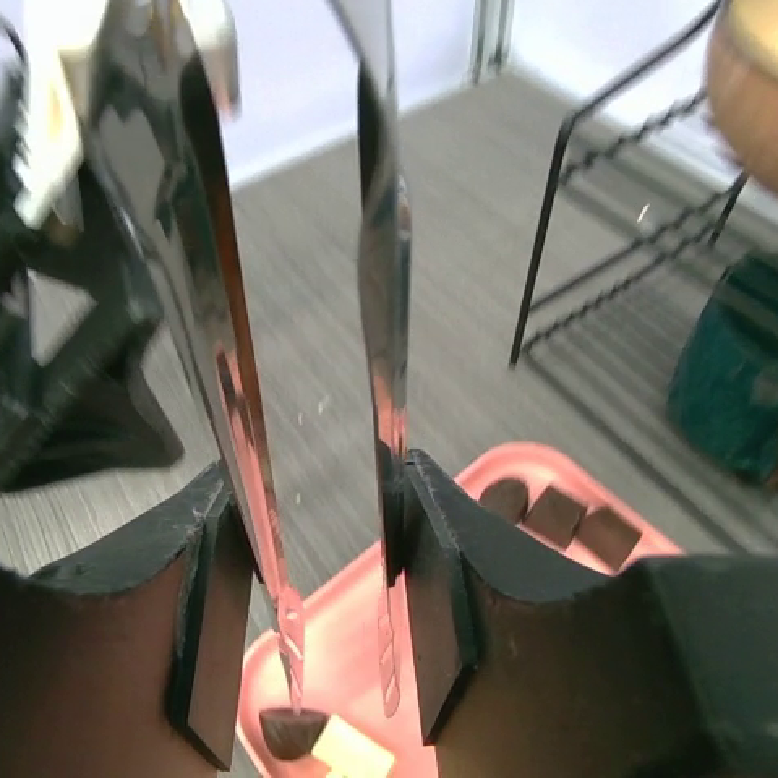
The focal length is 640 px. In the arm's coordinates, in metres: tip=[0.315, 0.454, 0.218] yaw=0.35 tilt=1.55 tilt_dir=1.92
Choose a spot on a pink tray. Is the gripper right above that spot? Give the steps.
Pink tray: at (341, 681)
Going straight down, the gripper lands at: (368, 684)
Error right in the picture ≈ -0.013 m
Error up in the picture ≈ 0.002 m
Picture right, in the arm's axes = (cos(yaw), sin(yaw)) = (cos(0.35), sin(0.35)) = (0.939, 0.343)
Picture up, in the arm's axes = (-sin(yaw), cos(yaw)) = (-0.343, 0.939)
Move = error right · picture right + error up · picture up = -0.013 · (0.939, 0.343) + 0.002 · (-0.343, 0.939) = (-0.013, -0.003) m
New position = tip + move = (0.315, 0.454) + (-0.013, -0.003) = (0.302, 0.451) m
Distance to move = √((-0.013)² + (-0.003)²) = 0.013 m
Lined up (within 0.02 m)? 0.013 < 0.02, so yes
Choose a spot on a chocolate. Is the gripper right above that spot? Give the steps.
Chocolate: at (556, 514)
Going straight down, the gripper lands at: (368, 684)
Error right in the picture ≈ 0.100 m
Error up in the picture ≈ 0.076 m
Picture right, in the arm's axes = (cos(yaw), sin(yaw)) = (cos(0.35), sin(0.35)) = (0.939, 0.343)
Picture up, in the arm's axes = (-sin(yaw), cos(yaw)) = (-0.343, 0.939)
Move = error right · picture right + error up · picture up = 0.100 · (0.939, 0.343) + 0.076 · (-0.343, 0.939) = (0.068, 0.106) m
New position = tip + move = (0.315, 0.454) + (0.068, 0.106) = (0.383, 0.560) m
Distance to move = √(0.068² + 0.106²) = 0.126 m
Lined up (within 0.02 m)? 0.126 ≥ 0.02, so no
